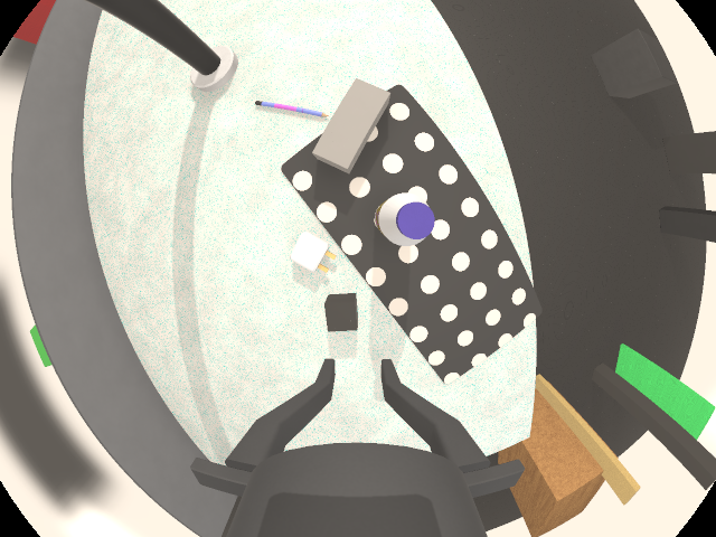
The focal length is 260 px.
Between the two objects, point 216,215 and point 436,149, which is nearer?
point 436,149

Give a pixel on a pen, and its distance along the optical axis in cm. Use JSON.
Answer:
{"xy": [291, 109], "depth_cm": 32.8}

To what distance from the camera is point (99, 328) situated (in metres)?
0.350

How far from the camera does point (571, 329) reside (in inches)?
51.62

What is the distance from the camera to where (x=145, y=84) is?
0.313 metres

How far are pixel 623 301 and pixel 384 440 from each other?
7.245ft

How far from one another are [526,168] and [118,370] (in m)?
1.807

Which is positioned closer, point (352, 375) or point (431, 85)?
point (431, 85)

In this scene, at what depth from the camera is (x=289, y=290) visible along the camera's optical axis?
39.2cm

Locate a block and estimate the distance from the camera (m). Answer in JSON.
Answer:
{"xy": [341, 312], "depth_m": 0.352}

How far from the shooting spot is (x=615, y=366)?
1387 millimetres

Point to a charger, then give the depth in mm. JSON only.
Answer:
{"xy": [310, 252], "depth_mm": 352}

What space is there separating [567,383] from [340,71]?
2315mm

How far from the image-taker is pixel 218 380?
1.430 ft

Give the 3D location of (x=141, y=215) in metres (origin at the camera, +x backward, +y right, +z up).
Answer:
(-0.371, -0.420, 0.103)

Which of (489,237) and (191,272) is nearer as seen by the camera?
(489,237)

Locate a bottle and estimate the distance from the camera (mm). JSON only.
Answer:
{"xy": [407, 219], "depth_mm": 198}

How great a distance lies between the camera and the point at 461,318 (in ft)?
1.285

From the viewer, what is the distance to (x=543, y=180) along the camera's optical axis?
1.134m

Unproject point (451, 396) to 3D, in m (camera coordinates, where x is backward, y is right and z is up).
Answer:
(-0.428, 0.177, -0.243)

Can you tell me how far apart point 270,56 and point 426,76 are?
26.0 cm
